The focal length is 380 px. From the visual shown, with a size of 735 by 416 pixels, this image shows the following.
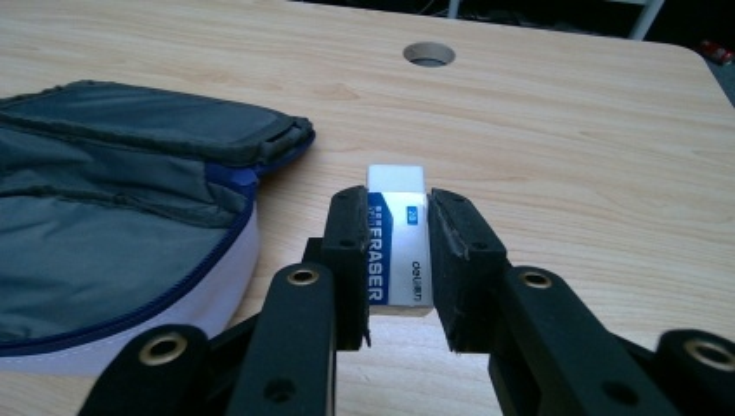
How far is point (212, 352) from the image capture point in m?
0.063

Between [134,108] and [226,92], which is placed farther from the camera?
[226,92]

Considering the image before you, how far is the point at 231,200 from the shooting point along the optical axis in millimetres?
205

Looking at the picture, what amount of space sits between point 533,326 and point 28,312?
0.221 m

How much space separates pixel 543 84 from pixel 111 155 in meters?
0.327

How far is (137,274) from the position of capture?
0.192m

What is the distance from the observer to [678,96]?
312 mm

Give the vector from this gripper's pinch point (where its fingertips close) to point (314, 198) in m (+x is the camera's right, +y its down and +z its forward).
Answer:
(-0.041, -0.012, 0.124)

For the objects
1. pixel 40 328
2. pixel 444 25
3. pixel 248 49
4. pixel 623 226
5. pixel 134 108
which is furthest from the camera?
pixel 444 25

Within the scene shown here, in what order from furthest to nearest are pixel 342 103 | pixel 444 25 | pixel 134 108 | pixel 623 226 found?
pixel 444 25, pixel 342 103, pixel 134 108, pixel 623 226

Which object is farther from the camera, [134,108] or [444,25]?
[444,25]

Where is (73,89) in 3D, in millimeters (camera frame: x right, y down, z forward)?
(-220, -89, 280)

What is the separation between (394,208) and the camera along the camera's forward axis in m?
0.097

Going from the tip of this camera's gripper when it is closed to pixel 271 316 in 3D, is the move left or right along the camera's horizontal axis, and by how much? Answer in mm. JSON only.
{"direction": "left", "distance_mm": 24}

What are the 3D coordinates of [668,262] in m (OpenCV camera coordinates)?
(0.165, 0.030, 0.204)

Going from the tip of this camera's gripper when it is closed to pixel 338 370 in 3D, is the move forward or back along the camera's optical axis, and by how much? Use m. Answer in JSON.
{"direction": "forward", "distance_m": 0.056}

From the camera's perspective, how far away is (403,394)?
16.1 centimetres

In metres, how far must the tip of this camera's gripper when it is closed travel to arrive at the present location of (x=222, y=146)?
0.123

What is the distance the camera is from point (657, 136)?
27.7 centimetres

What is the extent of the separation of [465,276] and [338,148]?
0.206 meters

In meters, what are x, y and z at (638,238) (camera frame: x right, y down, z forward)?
(0.157, 0.018, 0.215)

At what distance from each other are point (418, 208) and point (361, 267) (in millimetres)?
30

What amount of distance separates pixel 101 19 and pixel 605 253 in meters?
0.526

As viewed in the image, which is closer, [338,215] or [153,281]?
[338,215]

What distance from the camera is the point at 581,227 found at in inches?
8.68

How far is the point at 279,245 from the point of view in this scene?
0.213 metres
